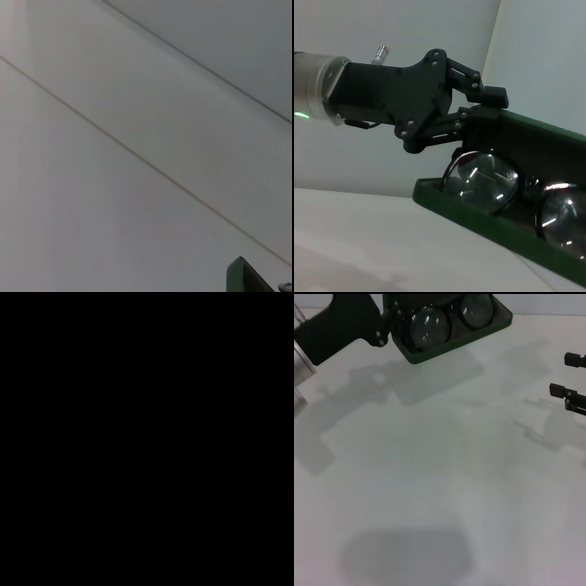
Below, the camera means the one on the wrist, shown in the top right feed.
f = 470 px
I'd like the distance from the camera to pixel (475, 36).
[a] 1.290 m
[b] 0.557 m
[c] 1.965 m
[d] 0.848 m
d
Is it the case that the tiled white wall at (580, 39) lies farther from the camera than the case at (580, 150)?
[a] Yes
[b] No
a
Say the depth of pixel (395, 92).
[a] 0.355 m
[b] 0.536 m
a
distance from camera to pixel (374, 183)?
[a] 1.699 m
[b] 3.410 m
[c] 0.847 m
c
